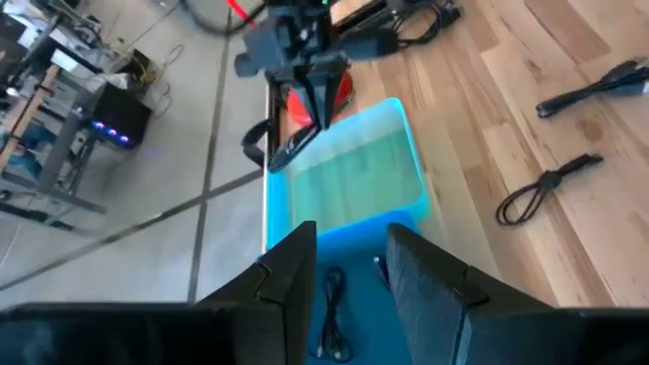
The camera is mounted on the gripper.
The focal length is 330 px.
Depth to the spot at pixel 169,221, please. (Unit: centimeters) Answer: I'd estimate 247.8 centimeters.
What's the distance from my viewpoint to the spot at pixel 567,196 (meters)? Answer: Maybe 0.380 meters.
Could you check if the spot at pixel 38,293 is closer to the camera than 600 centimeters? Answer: Yes.
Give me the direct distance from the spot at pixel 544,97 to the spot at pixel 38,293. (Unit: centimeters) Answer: 424.3 centimeters
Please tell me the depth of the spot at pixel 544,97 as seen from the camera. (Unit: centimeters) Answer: Somewhere near 44.6 centimeters.
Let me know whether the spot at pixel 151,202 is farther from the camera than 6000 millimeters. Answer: No.
